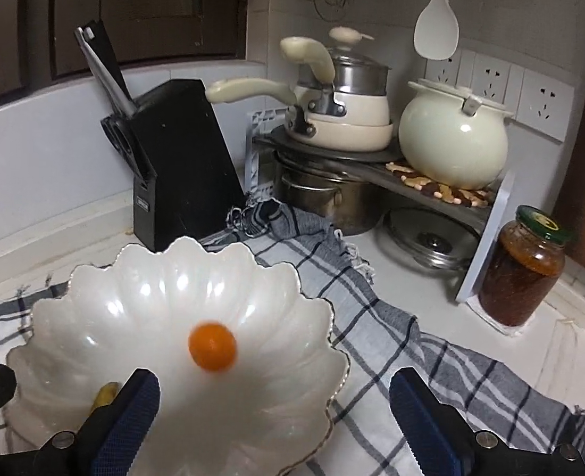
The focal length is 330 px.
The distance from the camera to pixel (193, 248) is 35 centimetres.
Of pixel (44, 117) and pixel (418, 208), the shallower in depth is pixel (44, 117).
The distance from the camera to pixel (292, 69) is 57 centimetres.
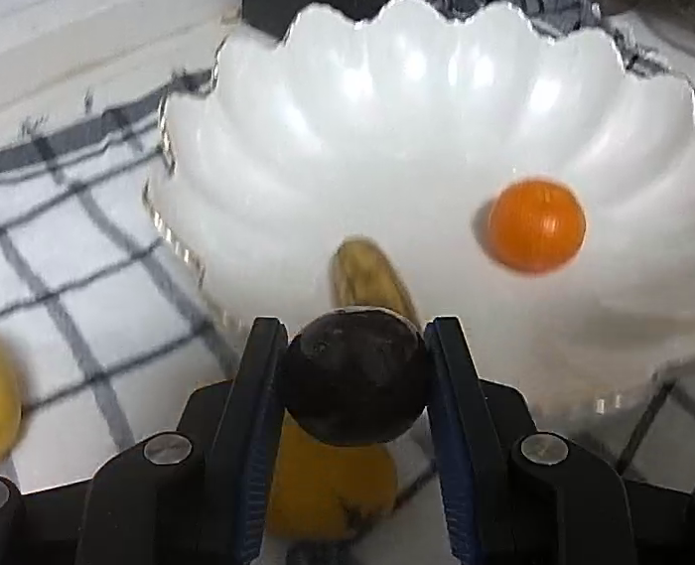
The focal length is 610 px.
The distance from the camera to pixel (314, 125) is 34 centimetres.
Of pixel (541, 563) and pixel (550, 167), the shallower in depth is pixel (541, 563).
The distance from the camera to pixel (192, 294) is 29 centimetres.
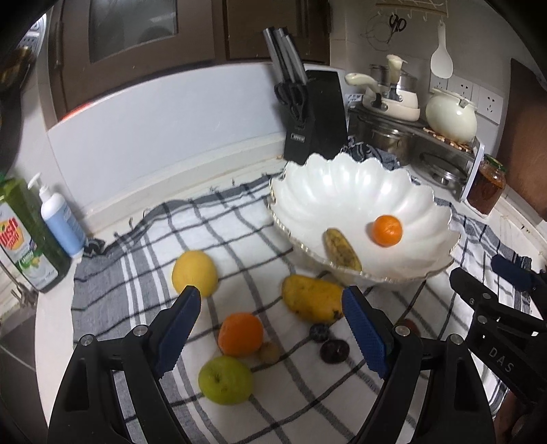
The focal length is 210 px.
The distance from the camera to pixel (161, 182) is 39 centimetres.
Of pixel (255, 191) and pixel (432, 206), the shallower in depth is pixel (432, 206).
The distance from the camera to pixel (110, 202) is 34 centimetres.
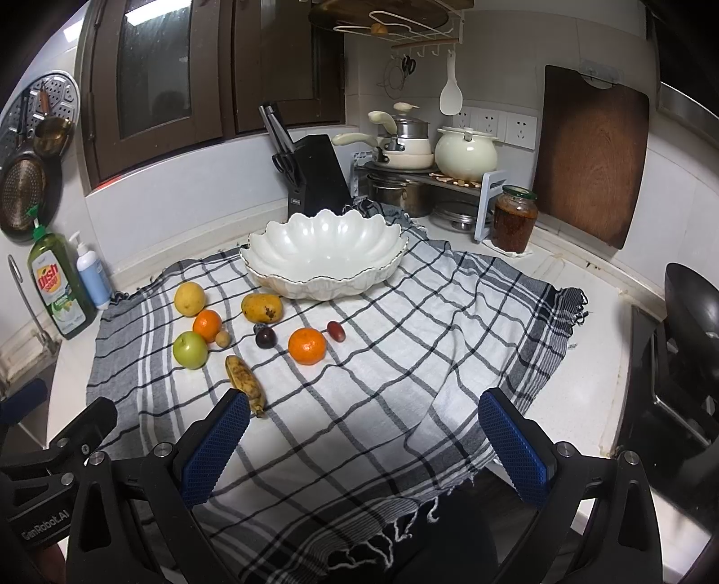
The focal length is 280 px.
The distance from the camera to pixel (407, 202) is 69 centimetres.
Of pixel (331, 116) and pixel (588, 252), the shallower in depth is pixel (588, 252).
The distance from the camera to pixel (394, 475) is 22 centimetres.
